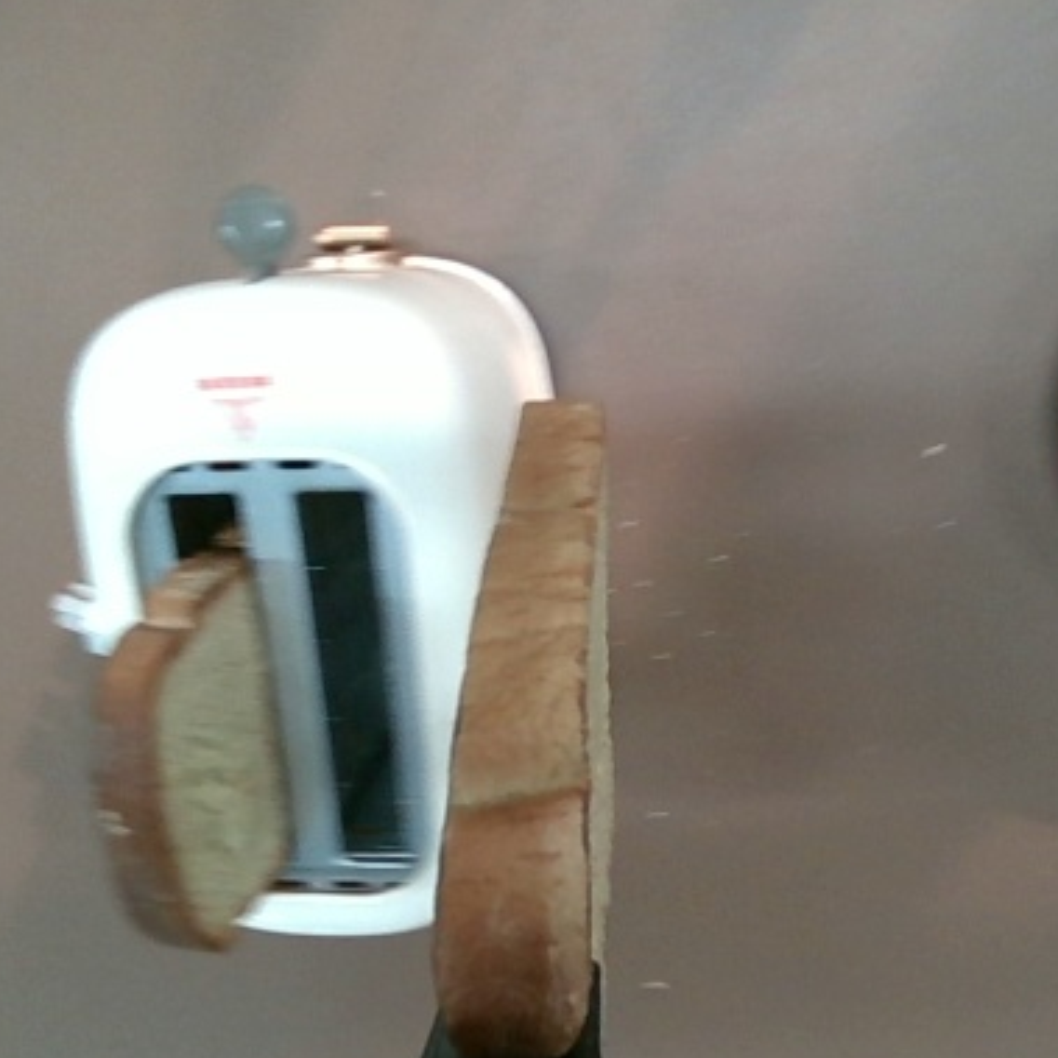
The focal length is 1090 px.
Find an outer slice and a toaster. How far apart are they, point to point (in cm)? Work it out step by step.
Outer slice: at (194, 802), depth ~ 30.4 cm
Toaster: at (322, 406), depth ~ 31.6 cm
Offset in the image plane ~ 11.9 cm
Depth offset = 31.6 - 30.4 = 1.2 cm
Distance = sqrt(offset in the image plane**2 + depth offset**2) = sqrt(11.9**2 + 1.2**2) = 12.0 cm
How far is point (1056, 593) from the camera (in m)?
0.481
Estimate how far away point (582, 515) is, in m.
0.183
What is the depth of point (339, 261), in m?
0.402
